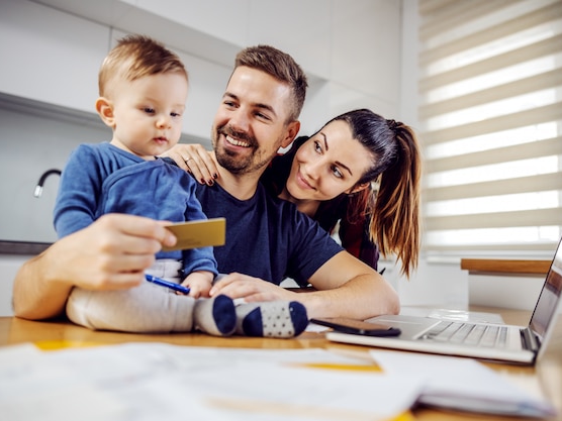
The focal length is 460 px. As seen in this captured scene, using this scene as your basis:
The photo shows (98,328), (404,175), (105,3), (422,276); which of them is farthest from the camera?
(422,276)

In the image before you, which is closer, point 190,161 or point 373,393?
point 373,393

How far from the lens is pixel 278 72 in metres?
1.31

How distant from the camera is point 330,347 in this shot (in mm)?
630

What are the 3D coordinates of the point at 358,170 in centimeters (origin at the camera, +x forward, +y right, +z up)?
(145, 24, 13)

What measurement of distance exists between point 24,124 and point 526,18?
2.78 m

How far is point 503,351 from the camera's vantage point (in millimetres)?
586

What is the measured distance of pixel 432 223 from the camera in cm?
298

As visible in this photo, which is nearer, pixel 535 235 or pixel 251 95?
pixel 251 95

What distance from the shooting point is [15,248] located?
1705mm

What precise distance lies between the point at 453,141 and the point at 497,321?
1.97 m

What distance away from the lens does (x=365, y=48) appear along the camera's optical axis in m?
3.12

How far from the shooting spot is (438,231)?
2953 millimetres

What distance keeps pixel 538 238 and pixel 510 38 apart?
120 centimetres

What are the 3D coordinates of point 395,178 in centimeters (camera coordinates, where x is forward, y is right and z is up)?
(166, 41, 12)

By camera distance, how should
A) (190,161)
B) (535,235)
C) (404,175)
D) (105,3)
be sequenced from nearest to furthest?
(190,161), (404,175), (105,3), (535,235)

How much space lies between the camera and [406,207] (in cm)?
163

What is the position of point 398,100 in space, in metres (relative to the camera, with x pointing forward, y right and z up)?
(3.33, 0.85, 0.79)

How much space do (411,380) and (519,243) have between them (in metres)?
2.46

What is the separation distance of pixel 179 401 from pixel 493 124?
2820 mm

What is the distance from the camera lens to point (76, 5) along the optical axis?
201 cm

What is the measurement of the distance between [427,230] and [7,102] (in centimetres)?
246

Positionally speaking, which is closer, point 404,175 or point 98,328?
point 98,328
